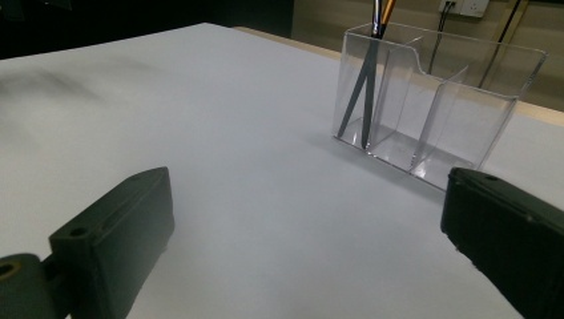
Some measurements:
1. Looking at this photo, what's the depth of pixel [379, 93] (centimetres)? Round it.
Looks like 23 cm.
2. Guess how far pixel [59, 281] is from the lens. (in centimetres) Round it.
That's 5 cm.
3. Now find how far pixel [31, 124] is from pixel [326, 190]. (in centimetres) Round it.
About 31 cm.
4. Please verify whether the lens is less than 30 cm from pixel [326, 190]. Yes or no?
Yes
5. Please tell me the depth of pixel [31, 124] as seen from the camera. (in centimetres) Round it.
About 30 cm.
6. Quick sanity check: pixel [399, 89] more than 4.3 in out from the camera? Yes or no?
Yes
